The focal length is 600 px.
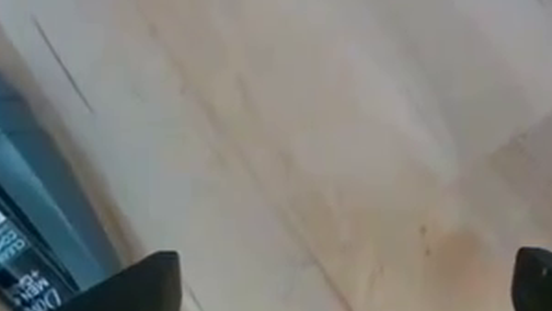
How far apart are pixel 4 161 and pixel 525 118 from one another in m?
0.148

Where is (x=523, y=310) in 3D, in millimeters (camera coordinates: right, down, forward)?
(43, 27, 100)

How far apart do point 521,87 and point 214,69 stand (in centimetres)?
9.3

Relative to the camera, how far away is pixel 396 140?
0.575 feet

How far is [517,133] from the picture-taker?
0.165 meters

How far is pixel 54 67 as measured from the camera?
0.685ft

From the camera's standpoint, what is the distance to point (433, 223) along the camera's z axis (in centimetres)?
17.2

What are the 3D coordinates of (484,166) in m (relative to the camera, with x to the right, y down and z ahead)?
(0.060, 0.003, 0.168)

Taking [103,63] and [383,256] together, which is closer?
[383,256]

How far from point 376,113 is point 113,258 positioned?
0.092 metres

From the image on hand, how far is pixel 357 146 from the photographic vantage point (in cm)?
17.9

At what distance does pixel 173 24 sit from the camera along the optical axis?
0.196 m

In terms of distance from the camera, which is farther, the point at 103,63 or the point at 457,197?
the point at 103,63

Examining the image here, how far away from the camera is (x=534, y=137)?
164 millimetres

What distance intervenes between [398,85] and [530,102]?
0.123 ft

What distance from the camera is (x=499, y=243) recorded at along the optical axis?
16.7 cm

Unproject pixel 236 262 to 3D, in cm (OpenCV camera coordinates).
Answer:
(-1.2, 3.4, 19.0)

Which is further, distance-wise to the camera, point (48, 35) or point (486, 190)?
point (48, 35)

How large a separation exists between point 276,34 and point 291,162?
0.131 feet

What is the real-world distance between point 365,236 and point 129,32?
0.332 ft

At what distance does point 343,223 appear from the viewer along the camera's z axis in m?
0.180
